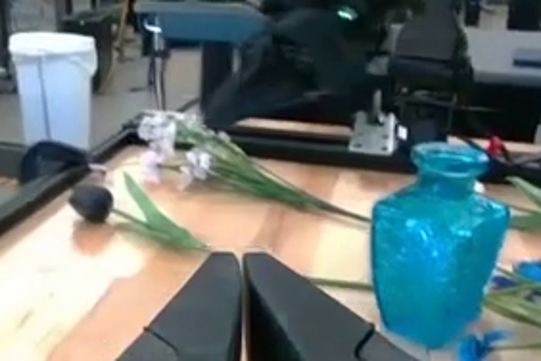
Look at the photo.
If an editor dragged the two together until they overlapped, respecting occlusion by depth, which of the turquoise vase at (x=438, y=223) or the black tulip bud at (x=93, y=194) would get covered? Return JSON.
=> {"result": "the black tulip bud"}
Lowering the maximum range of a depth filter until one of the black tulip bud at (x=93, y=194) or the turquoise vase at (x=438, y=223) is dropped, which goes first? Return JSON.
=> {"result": "the black tulip bud"}
